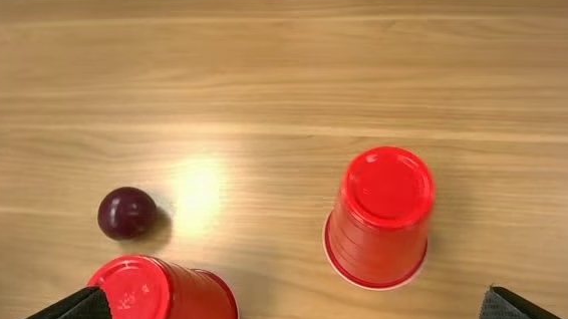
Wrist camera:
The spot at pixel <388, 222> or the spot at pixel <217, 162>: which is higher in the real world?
the spot at pixel <388, 222>

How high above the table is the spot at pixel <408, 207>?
113 millimetres

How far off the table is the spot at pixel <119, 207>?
43 millimetres

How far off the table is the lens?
360 millimetres

